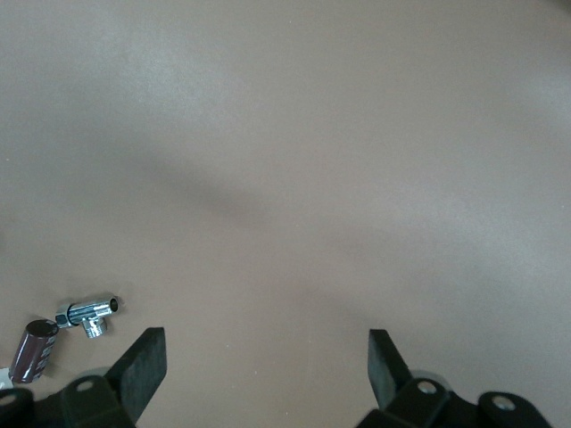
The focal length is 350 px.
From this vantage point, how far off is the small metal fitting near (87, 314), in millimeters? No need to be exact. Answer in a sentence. The z-distance from the camera to the small metal fitting near (87, 314) is 354 mm.
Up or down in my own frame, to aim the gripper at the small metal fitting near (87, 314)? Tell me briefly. The gripper should go down.
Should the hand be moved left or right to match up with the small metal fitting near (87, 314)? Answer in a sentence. The lateral correction needed for the small metal fitting near (87, 314) is to the left.
